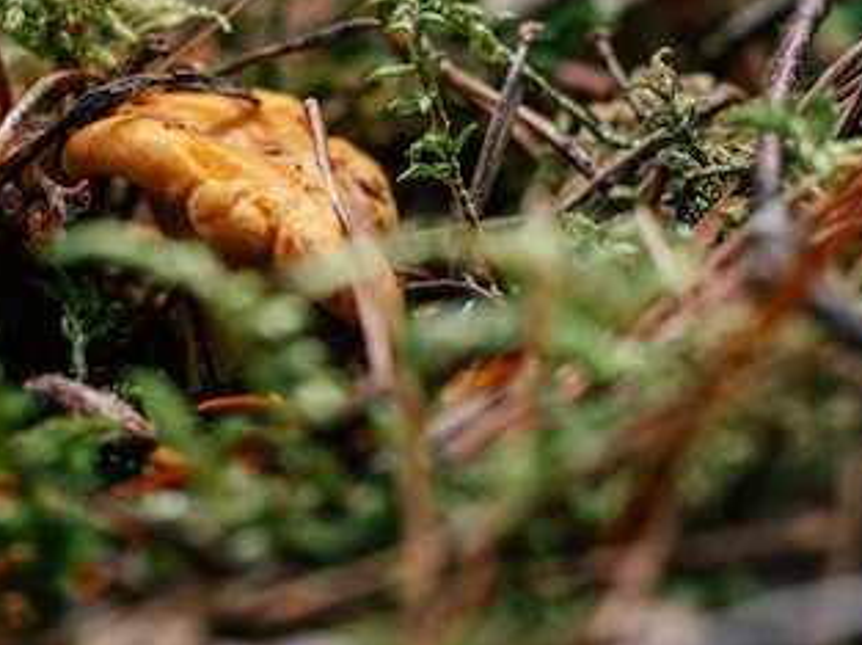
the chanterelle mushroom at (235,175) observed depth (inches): 9
